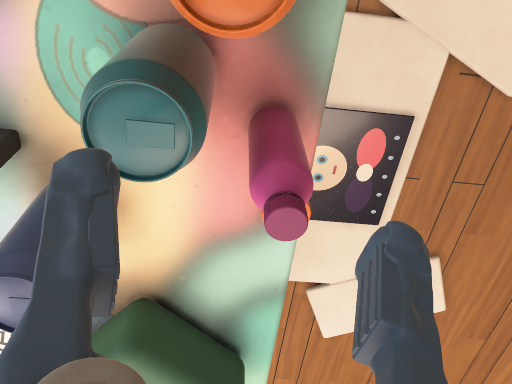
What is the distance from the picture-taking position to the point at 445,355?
5.492 feet

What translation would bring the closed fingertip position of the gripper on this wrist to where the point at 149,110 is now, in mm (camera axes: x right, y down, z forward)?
(-49, -46, 78)

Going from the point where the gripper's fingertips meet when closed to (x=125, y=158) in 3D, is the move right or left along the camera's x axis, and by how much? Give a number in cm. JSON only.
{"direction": "left", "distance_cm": 6.5}

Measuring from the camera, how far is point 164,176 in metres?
0.22

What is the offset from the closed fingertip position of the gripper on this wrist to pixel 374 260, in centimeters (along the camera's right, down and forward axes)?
(3.5, 1.2, -0.9)

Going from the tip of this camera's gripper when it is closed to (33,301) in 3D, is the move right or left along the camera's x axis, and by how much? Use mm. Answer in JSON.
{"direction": "left", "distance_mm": 36}

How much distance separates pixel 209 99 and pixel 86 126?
6.9 centimetres

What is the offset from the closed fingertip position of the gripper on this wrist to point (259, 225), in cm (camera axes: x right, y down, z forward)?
(0.6, 2.4, 26.2)

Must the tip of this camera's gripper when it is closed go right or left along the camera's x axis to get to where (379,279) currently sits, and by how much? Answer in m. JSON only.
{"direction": "right", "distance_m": 0.034}

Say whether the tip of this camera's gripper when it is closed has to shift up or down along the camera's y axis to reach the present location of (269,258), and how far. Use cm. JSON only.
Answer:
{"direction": "down", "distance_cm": 5.8}

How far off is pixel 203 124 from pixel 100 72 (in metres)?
0.06

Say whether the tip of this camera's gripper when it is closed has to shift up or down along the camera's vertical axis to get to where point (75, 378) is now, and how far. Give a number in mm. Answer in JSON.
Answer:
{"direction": "down", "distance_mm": 21}

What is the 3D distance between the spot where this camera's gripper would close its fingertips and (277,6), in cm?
10.3

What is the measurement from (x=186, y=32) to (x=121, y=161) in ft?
0.35

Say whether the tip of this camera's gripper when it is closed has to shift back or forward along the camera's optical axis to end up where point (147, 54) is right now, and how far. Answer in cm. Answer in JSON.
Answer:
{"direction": "forward", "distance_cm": 8.6}

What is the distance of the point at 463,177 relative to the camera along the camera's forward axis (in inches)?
48.36

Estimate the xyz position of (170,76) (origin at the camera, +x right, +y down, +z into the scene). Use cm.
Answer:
(-4.2, -5.6, 20.1)

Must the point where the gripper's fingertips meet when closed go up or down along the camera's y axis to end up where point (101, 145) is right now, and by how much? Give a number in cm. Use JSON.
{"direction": "up", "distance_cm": 3.1}

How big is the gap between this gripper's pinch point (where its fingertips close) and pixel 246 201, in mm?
248

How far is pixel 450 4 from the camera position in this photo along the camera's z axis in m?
0.95
